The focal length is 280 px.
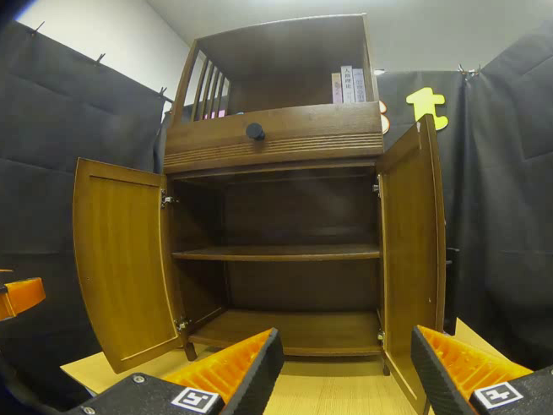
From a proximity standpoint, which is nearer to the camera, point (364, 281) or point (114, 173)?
point (114, 173)

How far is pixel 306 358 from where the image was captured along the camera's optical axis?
0.681 meters

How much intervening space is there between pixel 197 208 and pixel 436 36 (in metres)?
1.889

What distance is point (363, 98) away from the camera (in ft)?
2.625

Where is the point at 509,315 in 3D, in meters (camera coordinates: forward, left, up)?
(0.656, -0.836, -0.479)

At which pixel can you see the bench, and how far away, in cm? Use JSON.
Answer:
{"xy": [326, 414], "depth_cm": 40.1}

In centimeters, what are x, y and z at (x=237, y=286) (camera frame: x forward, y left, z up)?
(101.9, 16.4, -34.6)

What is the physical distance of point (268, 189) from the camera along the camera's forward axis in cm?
97.0

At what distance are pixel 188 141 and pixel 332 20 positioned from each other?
0.588 metres

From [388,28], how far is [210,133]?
5.530 ft

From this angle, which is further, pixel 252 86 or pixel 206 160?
pixel 252 86

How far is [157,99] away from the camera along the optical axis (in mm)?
1379

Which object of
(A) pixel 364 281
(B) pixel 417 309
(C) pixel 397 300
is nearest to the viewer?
(B) pixel 417 309

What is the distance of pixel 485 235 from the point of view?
0.903m

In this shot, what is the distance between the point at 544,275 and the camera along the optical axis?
52.1cm

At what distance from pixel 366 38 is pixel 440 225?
2.282 ft

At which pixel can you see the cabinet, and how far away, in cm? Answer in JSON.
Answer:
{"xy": [279, 237], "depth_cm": 95.7}

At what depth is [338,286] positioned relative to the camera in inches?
35.67

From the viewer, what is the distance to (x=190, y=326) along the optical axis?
70.0 cm
